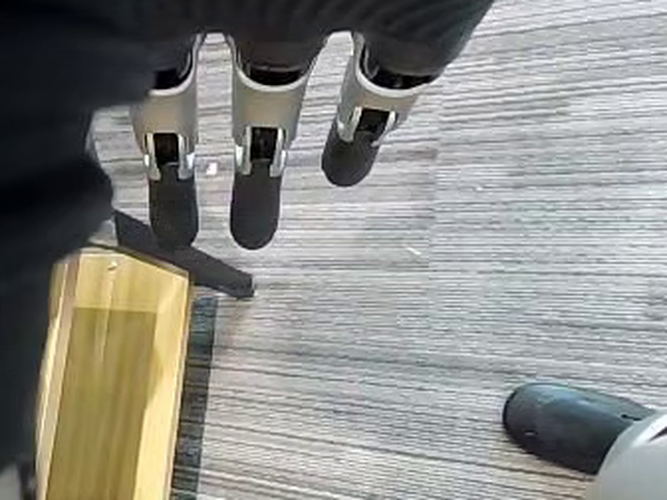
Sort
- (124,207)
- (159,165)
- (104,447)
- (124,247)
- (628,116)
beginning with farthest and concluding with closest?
(124,207) → (628,116) → (104,447) → (124,247) → (159,165)

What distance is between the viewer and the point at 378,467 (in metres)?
0.58

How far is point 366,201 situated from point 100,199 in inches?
22.57

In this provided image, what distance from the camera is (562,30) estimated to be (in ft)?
2.00

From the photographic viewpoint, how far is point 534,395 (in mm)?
551

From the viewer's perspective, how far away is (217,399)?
2.069 ft

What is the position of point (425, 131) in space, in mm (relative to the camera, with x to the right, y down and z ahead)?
(88, -118, 625)

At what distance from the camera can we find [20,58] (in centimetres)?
4.3

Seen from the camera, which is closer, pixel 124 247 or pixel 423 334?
pixel 124 247

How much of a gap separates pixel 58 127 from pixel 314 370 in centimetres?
57.6

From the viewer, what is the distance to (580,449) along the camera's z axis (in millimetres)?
526

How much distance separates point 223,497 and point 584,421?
34.3cm

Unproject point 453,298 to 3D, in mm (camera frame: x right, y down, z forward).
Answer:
(108, 45, 589)

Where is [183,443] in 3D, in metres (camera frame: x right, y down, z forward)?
(-0.162, 0.211, 0.631)

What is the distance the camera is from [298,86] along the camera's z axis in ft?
0.43

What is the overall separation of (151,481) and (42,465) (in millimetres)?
158

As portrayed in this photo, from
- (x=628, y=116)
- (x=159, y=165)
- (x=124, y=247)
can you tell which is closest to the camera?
(x=159, y=165)

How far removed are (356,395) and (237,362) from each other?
13.1 centimetres

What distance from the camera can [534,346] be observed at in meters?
0.57

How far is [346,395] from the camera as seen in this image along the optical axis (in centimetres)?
59.7

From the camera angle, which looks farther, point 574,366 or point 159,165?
point 574,366

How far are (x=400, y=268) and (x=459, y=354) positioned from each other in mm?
96
